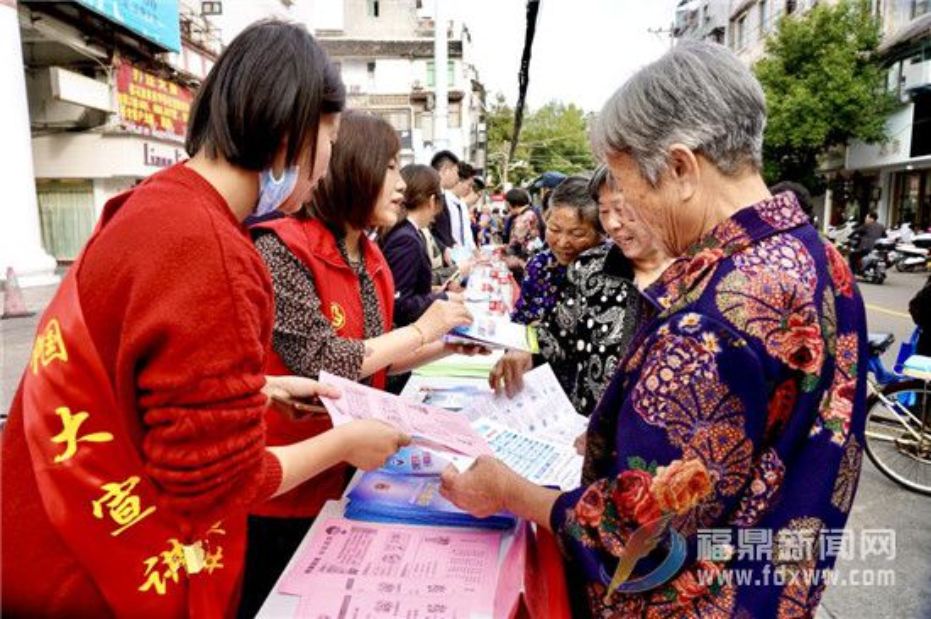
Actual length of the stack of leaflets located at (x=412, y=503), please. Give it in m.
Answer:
0.3 m
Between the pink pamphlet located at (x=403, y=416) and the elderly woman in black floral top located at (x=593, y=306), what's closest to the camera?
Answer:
the pink pamphlet
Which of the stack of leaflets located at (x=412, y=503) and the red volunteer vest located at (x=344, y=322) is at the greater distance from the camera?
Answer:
the red volunteer vest
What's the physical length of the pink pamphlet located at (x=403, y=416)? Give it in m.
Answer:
0.3 m
